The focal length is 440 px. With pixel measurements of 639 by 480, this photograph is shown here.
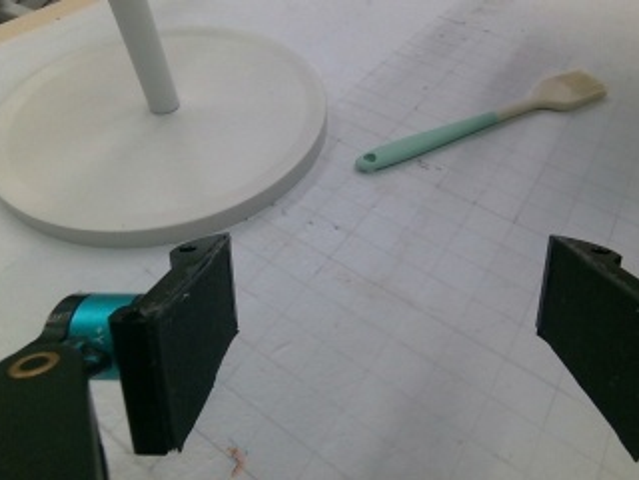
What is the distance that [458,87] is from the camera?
0.32 m

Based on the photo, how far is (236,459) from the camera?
0.544 feet

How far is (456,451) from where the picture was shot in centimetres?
16.5

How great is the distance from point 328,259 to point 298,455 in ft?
0.30

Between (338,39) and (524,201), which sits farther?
(338,39)

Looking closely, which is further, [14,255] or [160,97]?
[160,97]

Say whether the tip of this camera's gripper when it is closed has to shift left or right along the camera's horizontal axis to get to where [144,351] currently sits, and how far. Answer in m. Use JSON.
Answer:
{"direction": "left", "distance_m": 0.043}

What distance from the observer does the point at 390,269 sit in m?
0.22

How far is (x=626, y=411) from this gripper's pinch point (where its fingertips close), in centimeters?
5.9

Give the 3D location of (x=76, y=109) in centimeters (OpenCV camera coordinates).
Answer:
(-15.4, -8.3, 28.4)

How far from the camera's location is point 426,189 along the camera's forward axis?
25.1 centimetres

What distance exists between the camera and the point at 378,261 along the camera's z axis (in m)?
0.22

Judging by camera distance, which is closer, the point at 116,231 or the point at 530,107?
the point at 116,231

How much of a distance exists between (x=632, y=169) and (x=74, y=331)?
1.008 ft

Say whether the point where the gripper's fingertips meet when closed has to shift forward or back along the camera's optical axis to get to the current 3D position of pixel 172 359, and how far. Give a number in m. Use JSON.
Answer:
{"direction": "back", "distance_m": 0.041}

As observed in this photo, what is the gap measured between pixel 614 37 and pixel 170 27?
37.6 cm

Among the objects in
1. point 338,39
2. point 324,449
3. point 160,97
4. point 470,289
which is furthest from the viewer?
point 338,39

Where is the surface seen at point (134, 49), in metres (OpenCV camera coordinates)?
(-0.103, -0.106, 0.247)

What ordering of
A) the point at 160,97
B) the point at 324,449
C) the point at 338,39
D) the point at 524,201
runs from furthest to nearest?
the point at 338,39
the point at 160,97
the point at 524,201
the point at 324,449

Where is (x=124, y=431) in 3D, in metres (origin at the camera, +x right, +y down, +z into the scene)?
(-0.076, 0.074, 0.173)

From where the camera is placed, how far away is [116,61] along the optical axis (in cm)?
31.7

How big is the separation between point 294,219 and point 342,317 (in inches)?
2.55

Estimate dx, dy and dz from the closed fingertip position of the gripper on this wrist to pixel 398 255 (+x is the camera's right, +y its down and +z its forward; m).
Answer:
(0.024, 0.000, 0.110)

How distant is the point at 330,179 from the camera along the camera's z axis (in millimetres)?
257

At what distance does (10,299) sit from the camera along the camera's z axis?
21.1 centimetres

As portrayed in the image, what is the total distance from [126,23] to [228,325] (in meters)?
0.21

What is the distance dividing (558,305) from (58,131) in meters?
0.29
